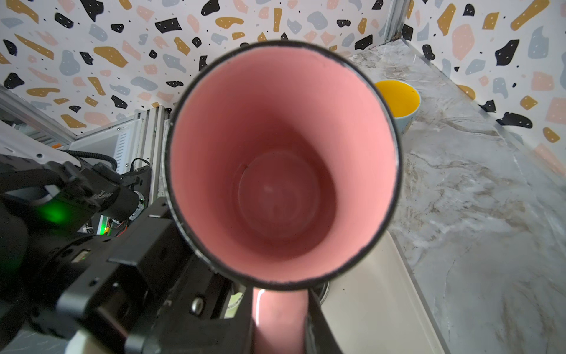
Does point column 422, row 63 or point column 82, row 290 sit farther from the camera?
point column 422, row 63
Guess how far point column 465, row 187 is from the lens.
about 340 millimetres
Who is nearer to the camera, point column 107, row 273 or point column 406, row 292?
point column 107, row 273
